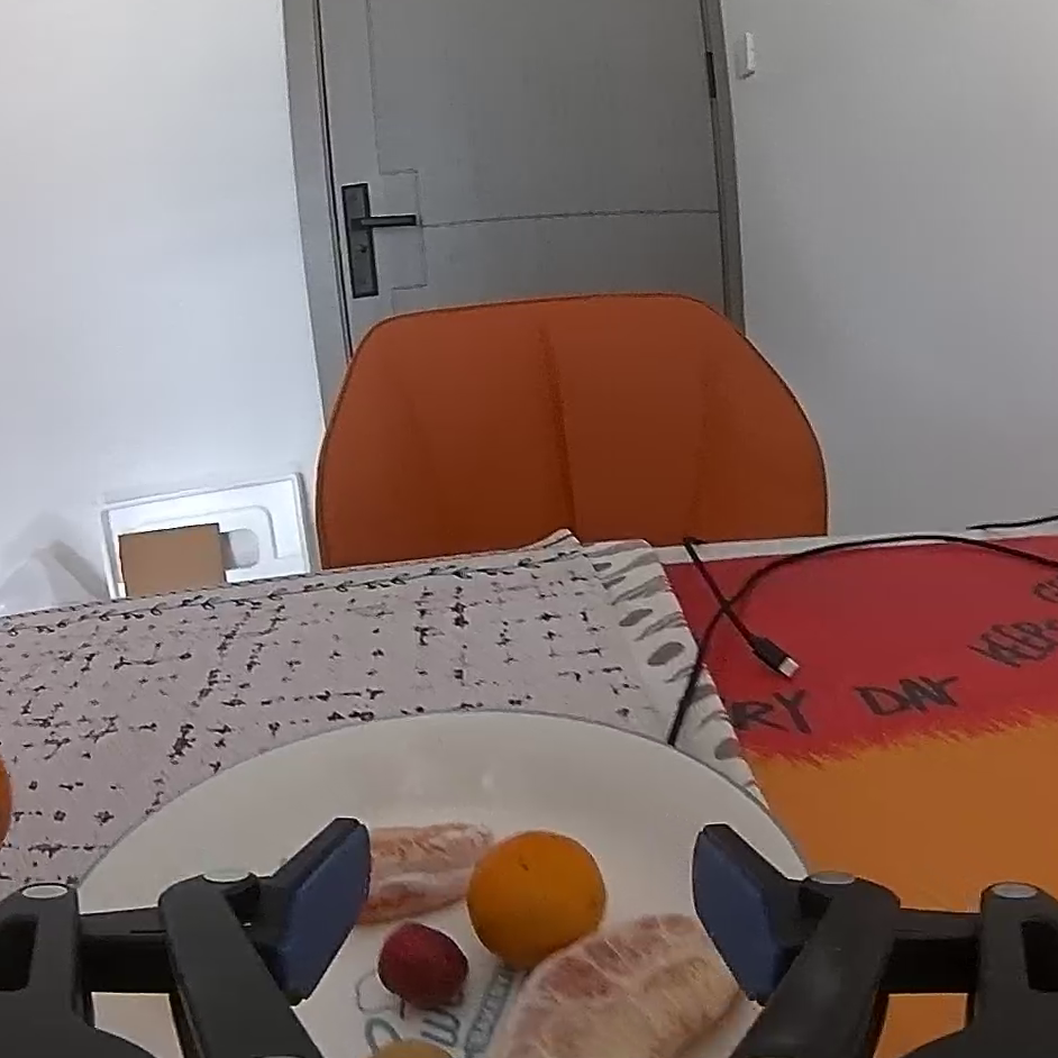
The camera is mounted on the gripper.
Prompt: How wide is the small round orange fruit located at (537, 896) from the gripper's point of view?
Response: 37 mm

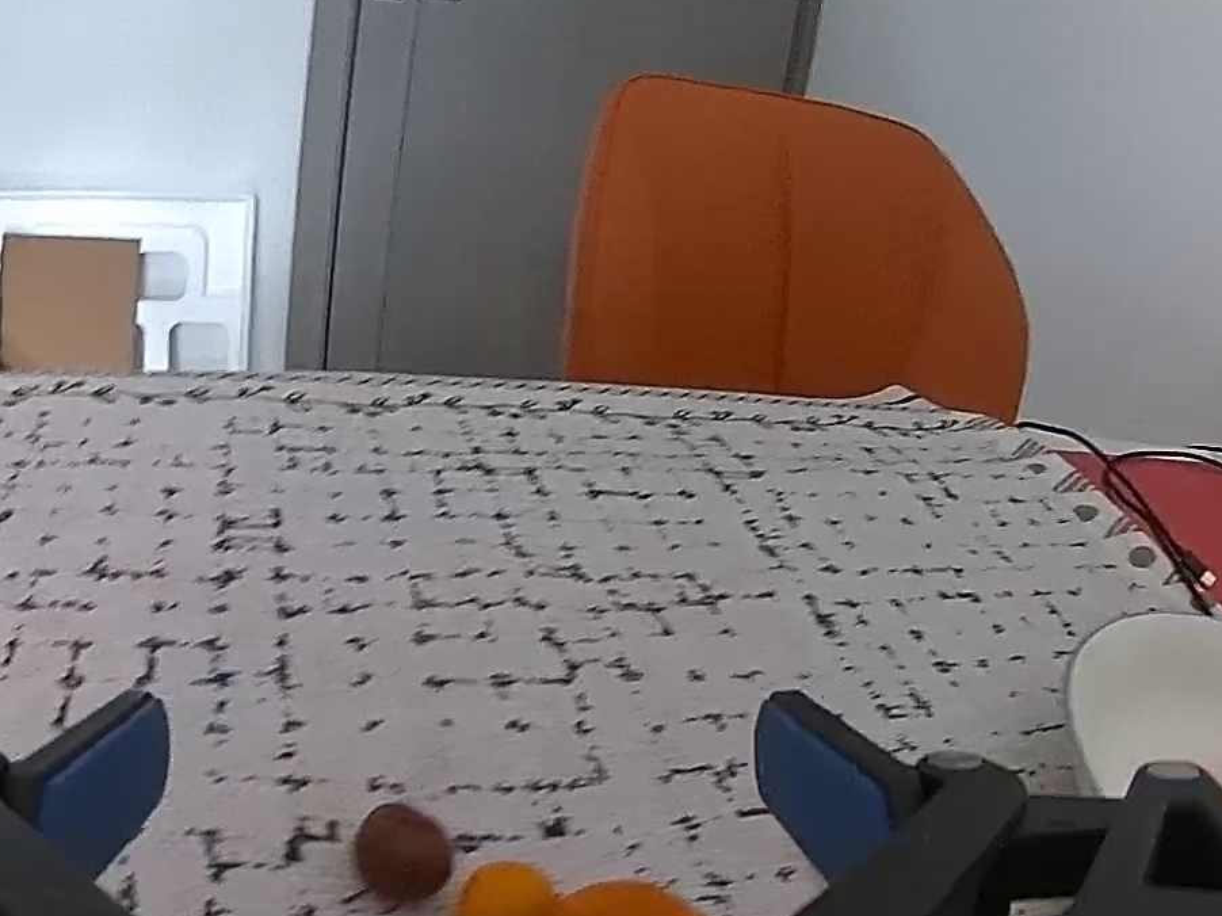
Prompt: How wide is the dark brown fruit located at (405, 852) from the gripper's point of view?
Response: 24 mm

